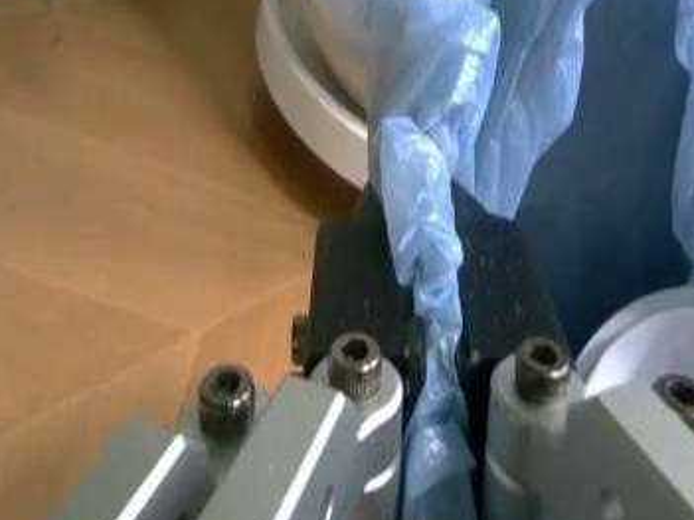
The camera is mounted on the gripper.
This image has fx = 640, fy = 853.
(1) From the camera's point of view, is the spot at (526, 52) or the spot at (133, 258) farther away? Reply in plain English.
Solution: I'd go with the spot at (133, 258).
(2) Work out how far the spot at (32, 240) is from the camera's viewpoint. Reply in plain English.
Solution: I'd say 22.9 in.
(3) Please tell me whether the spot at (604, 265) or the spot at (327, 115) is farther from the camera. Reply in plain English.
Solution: The spot at (327, 115) is the farther one.
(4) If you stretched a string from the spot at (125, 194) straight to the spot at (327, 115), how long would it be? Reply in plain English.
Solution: About 8.2 in.
